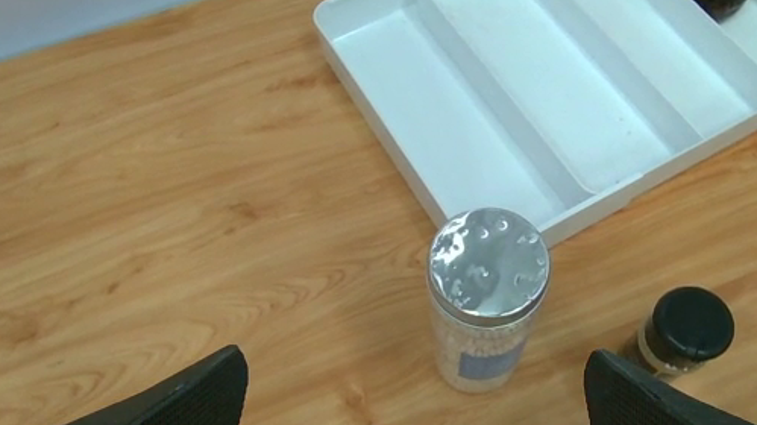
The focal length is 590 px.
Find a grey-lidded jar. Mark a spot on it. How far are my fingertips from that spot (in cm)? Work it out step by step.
Where the fingertips would meet: pixel (413, 367), depth ≈ 14.9 cm
Grey-lidded jar: pixel (487, 257), depth ≈ 27.5 cm
Ahead = object depth - fingertip depth = 27.5 - 14.9 = 12.6 cm
Right of the fingertips ≈ 3.3 cm
Down from the fingertips ≈ -3.3 cm
Distance = √(ahead² + right² + down²) = √(12.6² + 3.3² + (-3.3)²) = 13.4 cm
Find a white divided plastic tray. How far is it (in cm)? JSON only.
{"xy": [534, 75], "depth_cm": 49.5}
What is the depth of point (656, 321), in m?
0.31
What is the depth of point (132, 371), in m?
0.42
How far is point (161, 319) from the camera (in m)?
0.43
